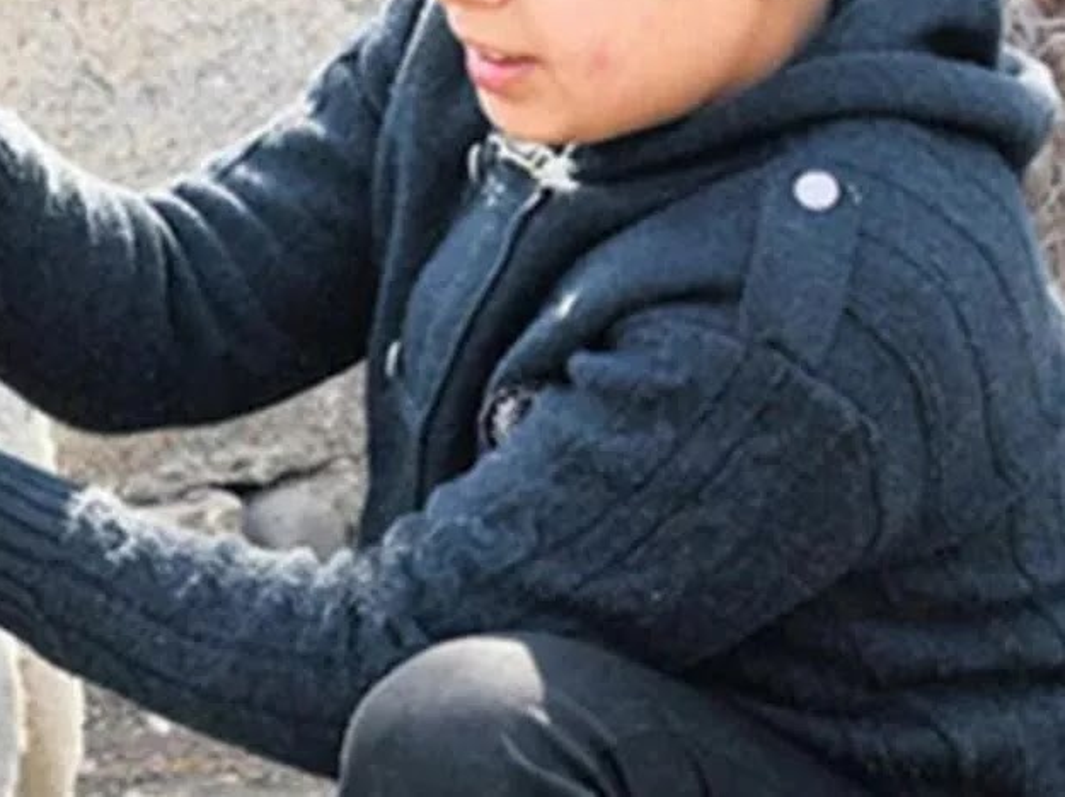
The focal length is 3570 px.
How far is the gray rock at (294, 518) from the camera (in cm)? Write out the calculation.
Endpoints: (242, 512), (359, 512)
Real size ≈ 15.6 cm
Apparent size = 359 - 242 = 117 px
Depth = focal length * real size / apparent size = 3570 * 15.6 / 117 = 476.0 cm
